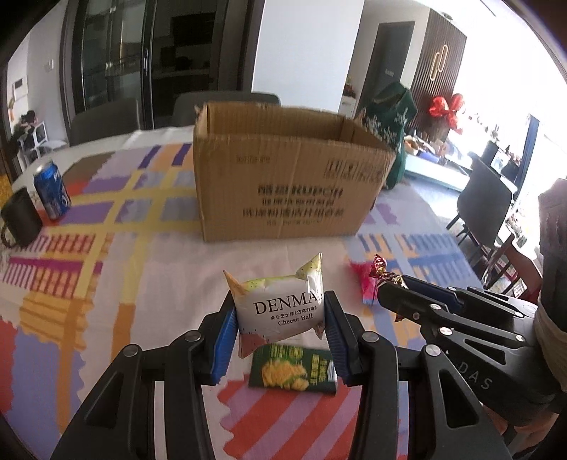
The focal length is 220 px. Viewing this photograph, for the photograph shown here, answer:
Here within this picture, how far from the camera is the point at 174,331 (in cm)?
19.5

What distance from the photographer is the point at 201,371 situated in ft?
0.207

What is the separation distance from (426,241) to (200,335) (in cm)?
42.7

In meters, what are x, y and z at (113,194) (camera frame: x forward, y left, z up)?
(0.326, 0.325, 0.091)

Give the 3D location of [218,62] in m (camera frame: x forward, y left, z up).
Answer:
(1.108, 0.437, 1.256)

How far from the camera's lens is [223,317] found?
0.095 metres

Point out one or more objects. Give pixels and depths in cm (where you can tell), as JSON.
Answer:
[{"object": "green snack packet", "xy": [292, 369], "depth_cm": 18.1}, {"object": "open cardboard box", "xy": [286, 176], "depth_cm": 22.3}, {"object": "colourful tablecloth", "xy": [117, 268], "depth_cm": 22.8}, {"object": "white Cheese Ball snack packet", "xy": [280, 308], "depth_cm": 10.1}, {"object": "blue can", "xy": [52, 189]}, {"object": "black mug", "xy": [20, 217]}]

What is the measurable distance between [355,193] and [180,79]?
11.208ft

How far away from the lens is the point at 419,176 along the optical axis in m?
2.160

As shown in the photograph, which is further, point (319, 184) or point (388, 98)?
point (388, 98)

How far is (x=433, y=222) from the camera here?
1.355ft

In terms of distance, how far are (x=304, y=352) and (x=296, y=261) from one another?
12.4cm

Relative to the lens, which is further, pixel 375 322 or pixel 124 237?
pixel 124 237

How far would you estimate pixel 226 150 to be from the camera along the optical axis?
0.613 feet

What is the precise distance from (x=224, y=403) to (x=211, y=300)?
113 mm

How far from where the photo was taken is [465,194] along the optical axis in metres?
1.028

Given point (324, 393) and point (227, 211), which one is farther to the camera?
point (227, 211)

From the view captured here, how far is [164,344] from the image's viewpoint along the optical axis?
0.183m
